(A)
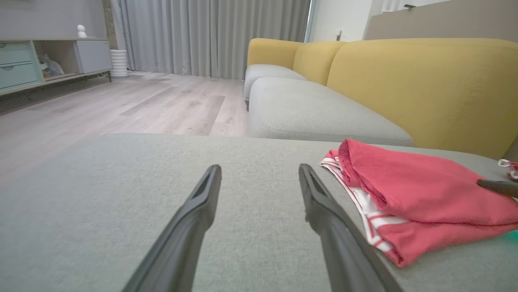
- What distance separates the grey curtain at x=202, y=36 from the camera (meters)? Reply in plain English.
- 3.110 metres.
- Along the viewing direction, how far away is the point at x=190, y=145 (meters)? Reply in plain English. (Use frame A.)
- The point at x=190, y=145 sits about 0.374 metres away.
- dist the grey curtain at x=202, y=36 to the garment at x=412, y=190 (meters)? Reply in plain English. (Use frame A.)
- Roughly 3.625 metres in a straight line.
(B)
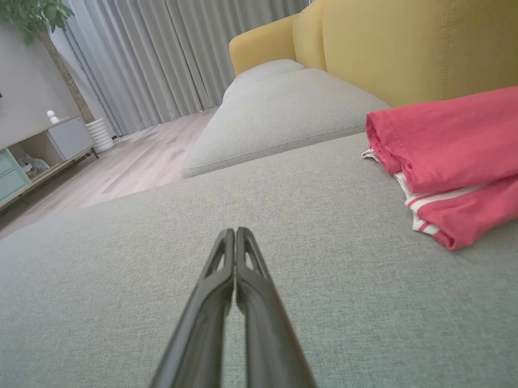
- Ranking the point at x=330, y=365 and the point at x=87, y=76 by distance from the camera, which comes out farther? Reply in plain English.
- That's the point at x=87, y=76.
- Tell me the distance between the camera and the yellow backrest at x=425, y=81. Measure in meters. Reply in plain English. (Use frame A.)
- Roughly 0.691 metres from the viewpoint.
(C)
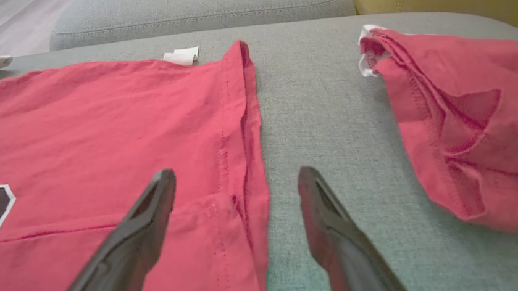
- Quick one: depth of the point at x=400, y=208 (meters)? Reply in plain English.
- 0.159 metres from the camera.
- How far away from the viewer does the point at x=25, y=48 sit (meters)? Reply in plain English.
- It's roughly 1.274 metres from the lens.
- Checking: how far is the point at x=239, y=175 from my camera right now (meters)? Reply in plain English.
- About 0.171 metres from the camera.
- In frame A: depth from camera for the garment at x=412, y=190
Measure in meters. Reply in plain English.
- It's 0.239 metres away.
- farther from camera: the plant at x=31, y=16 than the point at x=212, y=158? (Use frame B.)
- Yep.
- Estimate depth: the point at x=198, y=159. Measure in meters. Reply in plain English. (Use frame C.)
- That's 0.183 metres.
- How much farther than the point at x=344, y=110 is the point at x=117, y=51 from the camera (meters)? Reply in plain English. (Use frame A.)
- My estimate is 1.754 metres.
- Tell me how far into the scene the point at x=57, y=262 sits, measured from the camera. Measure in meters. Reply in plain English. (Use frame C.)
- Somewhere near 0.135 metres.
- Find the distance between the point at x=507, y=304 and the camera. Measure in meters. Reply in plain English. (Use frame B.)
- Depth: 0.160 metres.
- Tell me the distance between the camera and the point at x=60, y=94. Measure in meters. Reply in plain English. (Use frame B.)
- Roughly 2.898 metres from the viewpoint.
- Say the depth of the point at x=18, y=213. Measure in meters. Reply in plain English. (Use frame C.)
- That's 0.160 metres.
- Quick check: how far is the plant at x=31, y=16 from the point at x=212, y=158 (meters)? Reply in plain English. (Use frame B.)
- ~3.167 metres
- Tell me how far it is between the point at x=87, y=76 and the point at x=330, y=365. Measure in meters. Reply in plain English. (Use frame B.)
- My estimate is 4.339 metres.
